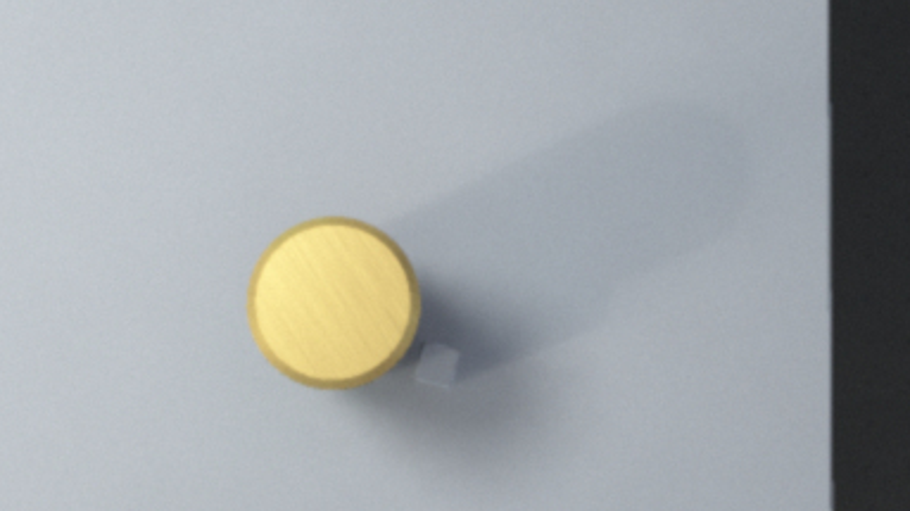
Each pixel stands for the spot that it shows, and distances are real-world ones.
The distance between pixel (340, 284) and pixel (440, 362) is 8 cm.
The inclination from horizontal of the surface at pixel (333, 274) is 0°.
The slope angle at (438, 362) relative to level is 0°.
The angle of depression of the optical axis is 84°.
